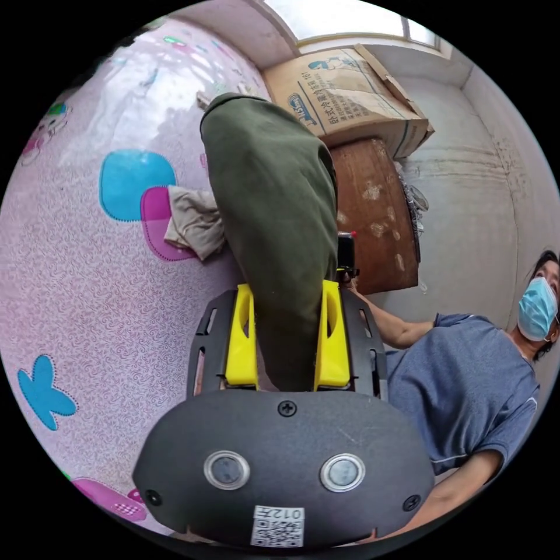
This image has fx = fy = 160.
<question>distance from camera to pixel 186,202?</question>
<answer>Around 30.5 cm</answer>
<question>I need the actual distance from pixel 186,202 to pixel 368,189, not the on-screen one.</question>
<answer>Around 99.0 cm</answer>
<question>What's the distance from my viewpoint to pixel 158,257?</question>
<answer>Around 26.7 cm</answer>
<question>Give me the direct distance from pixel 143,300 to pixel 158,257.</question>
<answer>Around 8.8 cm</answer>
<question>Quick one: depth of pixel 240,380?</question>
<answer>Around 6.1 cm</answer>
